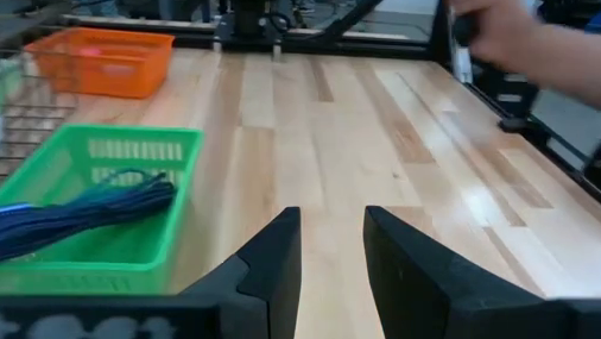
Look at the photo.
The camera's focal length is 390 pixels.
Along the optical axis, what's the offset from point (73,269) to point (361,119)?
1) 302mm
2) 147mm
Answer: 1
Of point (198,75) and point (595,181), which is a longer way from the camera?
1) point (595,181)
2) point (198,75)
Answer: 2
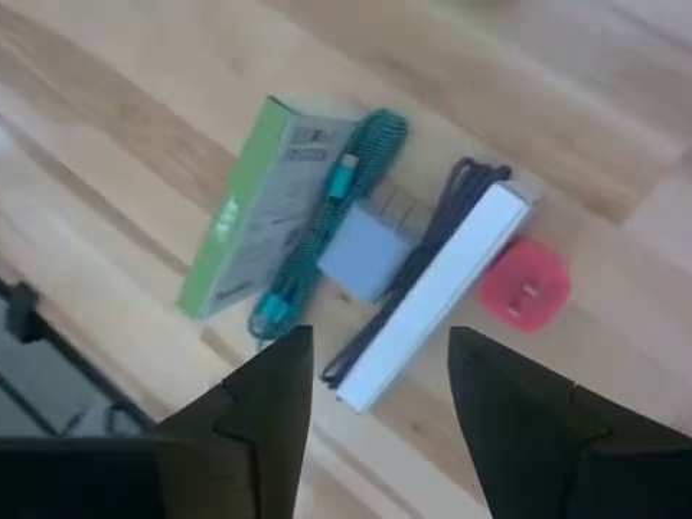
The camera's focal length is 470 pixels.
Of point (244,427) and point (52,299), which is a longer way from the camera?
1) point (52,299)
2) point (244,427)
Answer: 1
